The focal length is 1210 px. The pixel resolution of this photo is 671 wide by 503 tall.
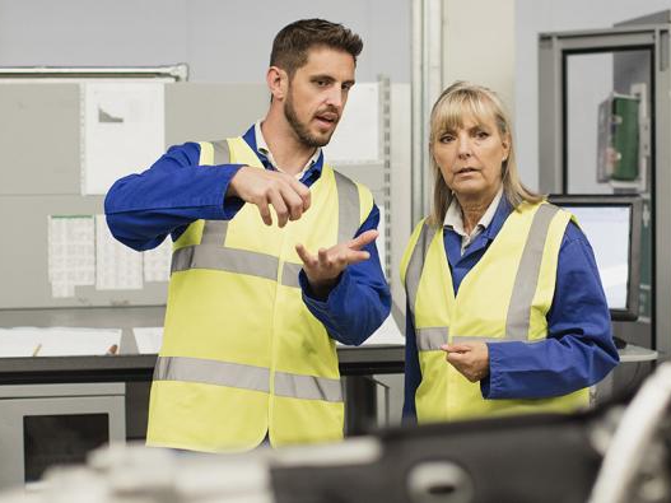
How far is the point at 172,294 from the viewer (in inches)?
87.3

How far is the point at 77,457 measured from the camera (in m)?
2.98

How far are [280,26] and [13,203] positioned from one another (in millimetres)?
2497

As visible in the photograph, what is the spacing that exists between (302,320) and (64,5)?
3.86 meters

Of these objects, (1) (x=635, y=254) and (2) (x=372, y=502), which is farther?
(1) (x=635, y=254)

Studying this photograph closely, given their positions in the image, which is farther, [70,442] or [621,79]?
[621,79]

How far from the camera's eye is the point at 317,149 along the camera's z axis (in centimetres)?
230

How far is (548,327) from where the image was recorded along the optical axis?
219 centimetres

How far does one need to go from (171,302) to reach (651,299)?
166 cm

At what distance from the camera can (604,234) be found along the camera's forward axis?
3.22 meters

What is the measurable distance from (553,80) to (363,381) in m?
1.03

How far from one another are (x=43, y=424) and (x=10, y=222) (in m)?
0.76

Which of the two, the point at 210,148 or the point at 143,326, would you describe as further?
the point at 143,326

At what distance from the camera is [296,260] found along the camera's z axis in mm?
2177

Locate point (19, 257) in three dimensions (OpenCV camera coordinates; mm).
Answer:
(-882, 18, 3470)

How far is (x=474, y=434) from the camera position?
0.40m

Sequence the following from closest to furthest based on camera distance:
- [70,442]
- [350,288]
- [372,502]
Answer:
[372,502] < [350,288] < [70,442]

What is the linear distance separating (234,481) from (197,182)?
1548mm

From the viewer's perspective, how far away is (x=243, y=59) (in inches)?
223

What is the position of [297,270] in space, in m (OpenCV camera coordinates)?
(-0.07, 0.03, 2.18)

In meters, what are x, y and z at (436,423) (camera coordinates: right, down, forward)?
(0.03, 0.06, 0.40)

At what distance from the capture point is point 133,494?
0.39 m

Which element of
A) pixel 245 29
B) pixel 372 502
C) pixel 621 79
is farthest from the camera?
pixel 245 29
